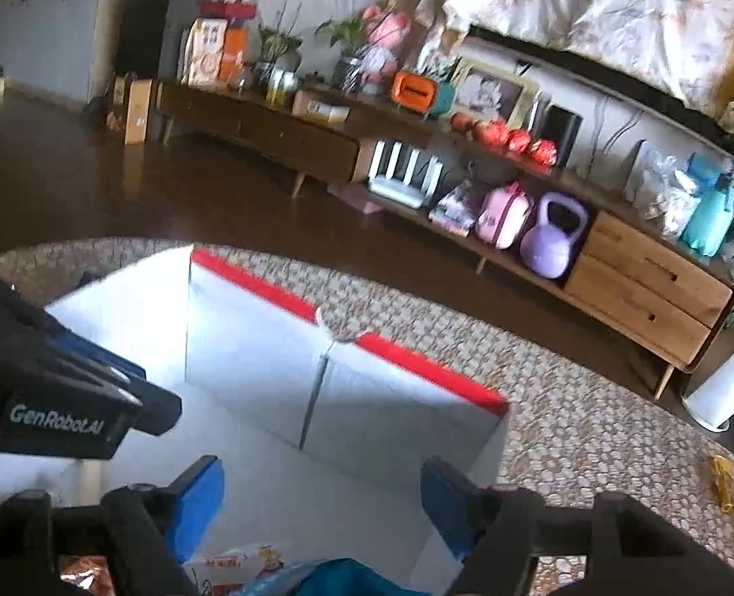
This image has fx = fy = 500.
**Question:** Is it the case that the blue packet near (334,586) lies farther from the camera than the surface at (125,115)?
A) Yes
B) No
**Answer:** B)

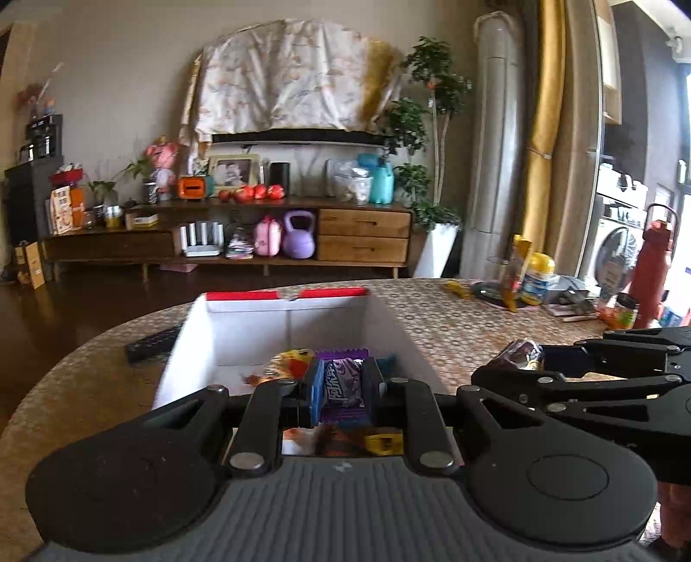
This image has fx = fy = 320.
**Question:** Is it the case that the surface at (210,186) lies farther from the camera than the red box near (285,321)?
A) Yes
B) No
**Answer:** A)

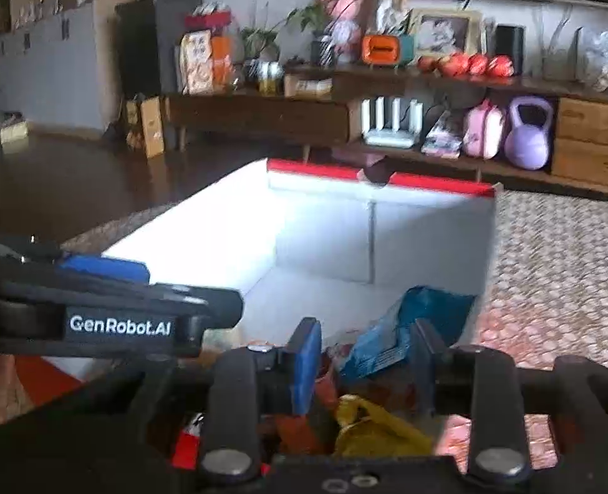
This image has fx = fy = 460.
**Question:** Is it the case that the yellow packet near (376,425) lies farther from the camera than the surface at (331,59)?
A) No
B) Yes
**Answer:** A)

